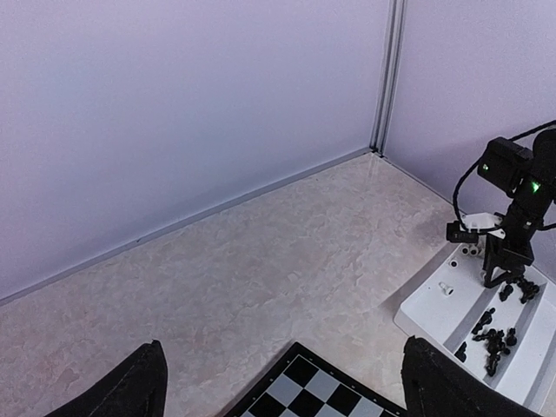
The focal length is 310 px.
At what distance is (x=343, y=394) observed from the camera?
31.0 centimetres

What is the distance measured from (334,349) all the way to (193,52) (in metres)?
0.47

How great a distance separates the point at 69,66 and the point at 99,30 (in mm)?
62

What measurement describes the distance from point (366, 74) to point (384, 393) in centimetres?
64.2

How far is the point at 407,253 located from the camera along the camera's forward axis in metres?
0.50

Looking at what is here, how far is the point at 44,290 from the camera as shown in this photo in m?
0.42

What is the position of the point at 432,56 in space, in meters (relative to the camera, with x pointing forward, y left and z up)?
(0.571, -0.341, 0.340)

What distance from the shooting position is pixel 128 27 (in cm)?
33.6

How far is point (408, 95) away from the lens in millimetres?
670

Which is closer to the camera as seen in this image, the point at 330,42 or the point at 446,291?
the point at 446,291

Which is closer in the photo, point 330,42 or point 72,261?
point 72,261

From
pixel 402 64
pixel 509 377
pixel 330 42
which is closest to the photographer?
pixel 509 377

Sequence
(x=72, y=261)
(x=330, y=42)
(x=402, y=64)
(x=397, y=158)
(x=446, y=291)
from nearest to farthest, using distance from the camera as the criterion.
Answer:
(x=446, y=291) < (x=72, y=261) < (x=330, y=42) < (x=402, y=64) < (x=397, y=158)

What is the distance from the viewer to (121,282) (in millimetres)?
448

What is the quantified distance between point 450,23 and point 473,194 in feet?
1.27

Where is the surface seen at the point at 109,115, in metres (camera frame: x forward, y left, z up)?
(0.395, 0.252, 0.139)

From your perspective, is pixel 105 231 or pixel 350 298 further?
pixel 105 231

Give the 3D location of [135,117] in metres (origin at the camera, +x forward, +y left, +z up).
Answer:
(0.421, 0.219, 0.140)

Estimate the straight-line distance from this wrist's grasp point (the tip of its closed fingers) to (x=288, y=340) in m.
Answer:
0.32

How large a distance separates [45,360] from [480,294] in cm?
69.3

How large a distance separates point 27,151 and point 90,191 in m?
0.13

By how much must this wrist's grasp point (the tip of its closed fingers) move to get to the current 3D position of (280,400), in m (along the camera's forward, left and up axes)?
(0.212, 0.001, -0.169)

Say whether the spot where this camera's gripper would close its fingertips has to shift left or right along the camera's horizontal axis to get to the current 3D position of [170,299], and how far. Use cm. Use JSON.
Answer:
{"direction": "left", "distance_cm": 16.5}

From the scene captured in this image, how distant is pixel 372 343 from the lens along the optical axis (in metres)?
0.38

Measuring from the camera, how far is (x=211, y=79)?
0.46m

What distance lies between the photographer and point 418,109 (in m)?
0.67

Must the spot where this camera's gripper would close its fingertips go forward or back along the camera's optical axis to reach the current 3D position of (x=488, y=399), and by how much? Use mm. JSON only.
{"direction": "back", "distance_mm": 42}
